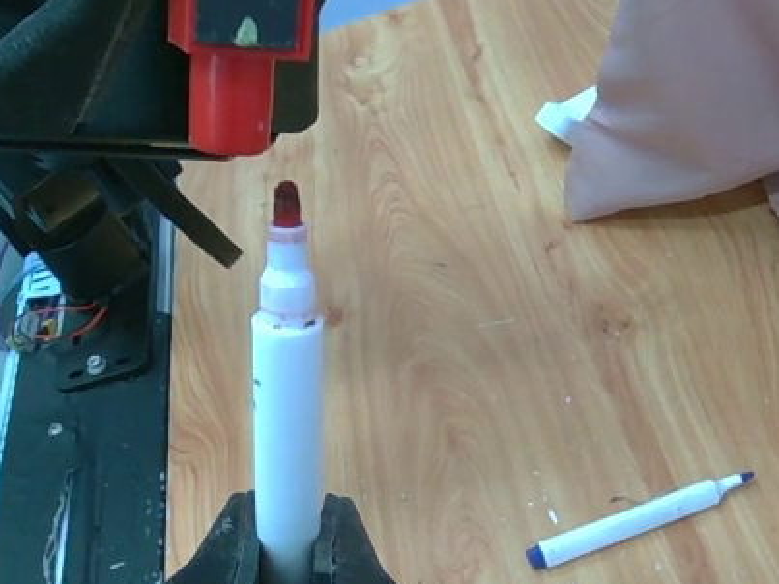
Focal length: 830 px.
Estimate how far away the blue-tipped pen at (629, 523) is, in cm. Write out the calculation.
Physical span ≈ 11.2 cm
Edge pixels: (528, 562), (752, 476)
Span in pixels = √((752 − 528)² + (562 − 476)²) = 240 px
Depth = focal length × physical span / span in pixels = 830 × 11.2 / 240 = 38.7 cm
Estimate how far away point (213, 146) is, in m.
0.093
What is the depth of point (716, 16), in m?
0.384
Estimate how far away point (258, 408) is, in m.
0.107
